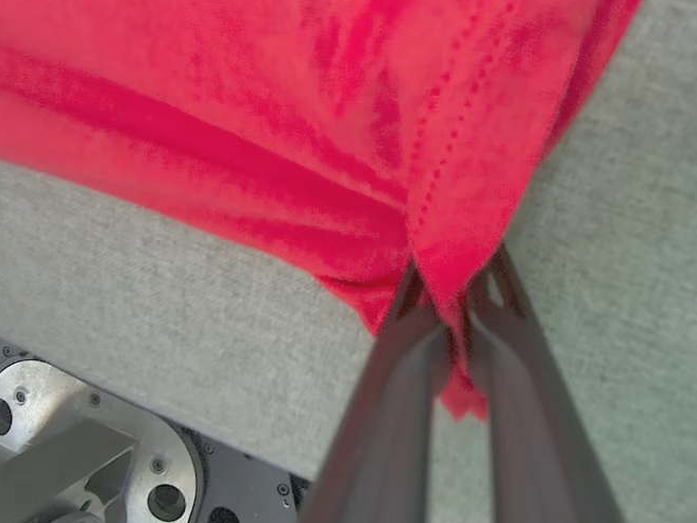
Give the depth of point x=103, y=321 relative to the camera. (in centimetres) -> Roughly 14.0 centimetres
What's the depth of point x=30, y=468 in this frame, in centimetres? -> Roughly 35.1 centimetres
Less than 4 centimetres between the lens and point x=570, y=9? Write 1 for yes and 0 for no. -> 0
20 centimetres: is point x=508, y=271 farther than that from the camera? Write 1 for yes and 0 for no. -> 0
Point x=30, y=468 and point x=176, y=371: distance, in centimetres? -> Roughly 27.5 centimetres
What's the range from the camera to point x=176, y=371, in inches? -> Roughly 5.4 inches
